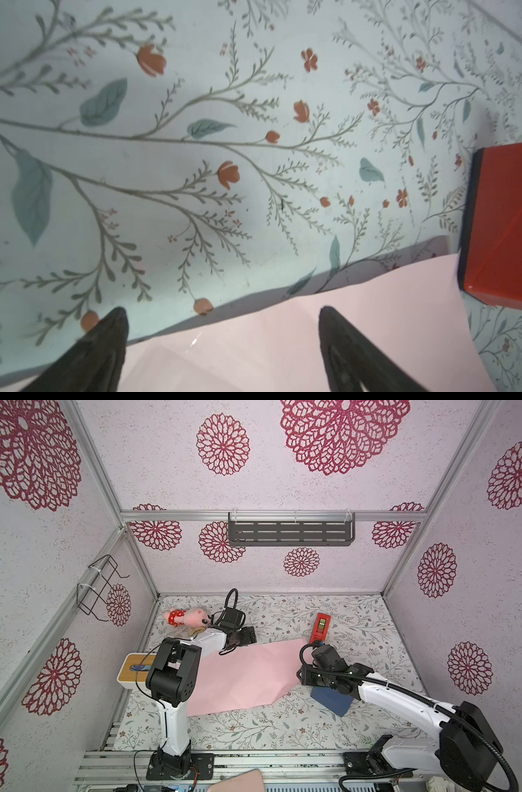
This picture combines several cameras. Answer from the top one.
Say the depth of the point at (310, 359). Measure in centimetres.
The point at (310, 359) sits about 16.2 centimetres away.

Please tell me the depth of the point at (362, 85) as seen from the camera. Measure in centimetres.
About 20.5 centimetres from the camera.

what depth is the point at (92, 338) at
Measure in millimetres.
It's roughly 60 millimetres from the lens.

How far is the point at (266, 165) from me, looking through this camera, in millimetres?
Around 151 millimetres.

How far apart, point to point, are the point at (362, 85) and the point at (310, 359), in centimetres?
Roughly 20.8 centimetres in a straight line.

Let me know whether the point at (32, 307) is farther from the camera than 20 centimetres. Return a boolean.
false

